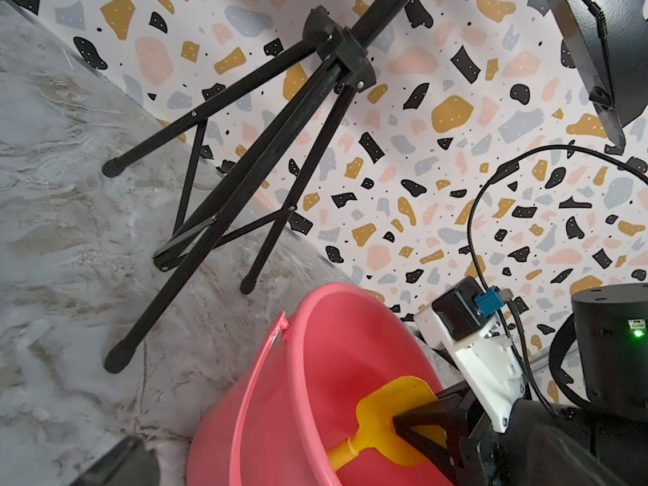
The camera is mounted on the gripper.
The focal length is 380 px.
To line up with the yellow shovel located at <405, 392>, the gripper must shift right.
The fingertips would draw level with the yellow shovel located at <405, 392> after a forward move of 16.3 centimeters.
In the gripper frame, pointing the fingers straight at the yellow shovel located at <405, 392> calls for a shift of 5.0 centimeters to the right and 16.2 centimeters down.
